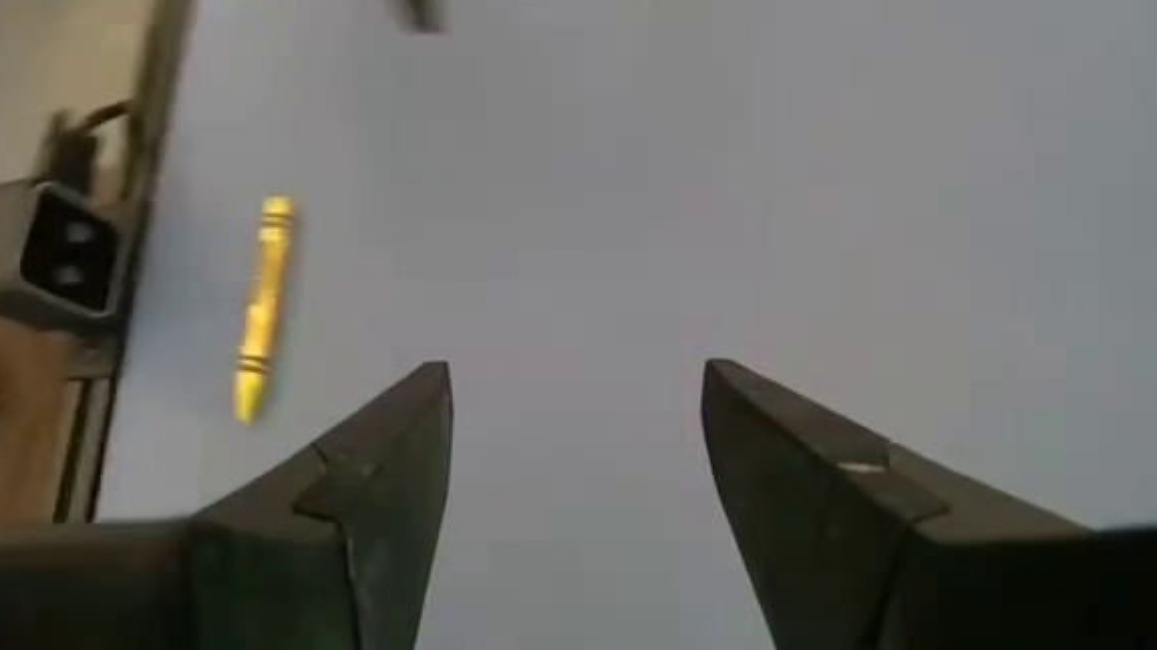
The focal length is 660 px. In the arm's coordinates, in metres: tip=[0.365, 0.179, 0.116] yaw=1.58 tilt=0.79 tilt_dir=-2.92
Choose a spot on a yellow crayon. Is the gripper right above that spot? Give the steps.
Yellow crayon: at (262, 306)
Going straight down, the gripper lands at: (621, 484)
Error right in the image ≈ -0.133 m
Error up in the image ≈ 0.067 m
Image right, in the arm's axes = (cos(yaw), sin(yaw)) = (cos(1.58), sin(1.58)) = (-0.009, 1.000)
Image up, in the arm's axes = (-sin(yaw), cos(yaw)) = (-1.000, -0.009)
Move = error right × image right + error up × image up = -0.133 × (-0.009, 1.000) + 0.067 × (-1.000, -0.009) = (-0.066, -0.134) m
Goal = tip + move = (0.365, 0.179) + (-0.066, -0.134) = (0.299, 0.045) m
Distance to move = √((-0.066)² + (-0.134)²) = 0.149 m
Lined up (within 0.02 m)? 0.149 ≥ 0.02, so no
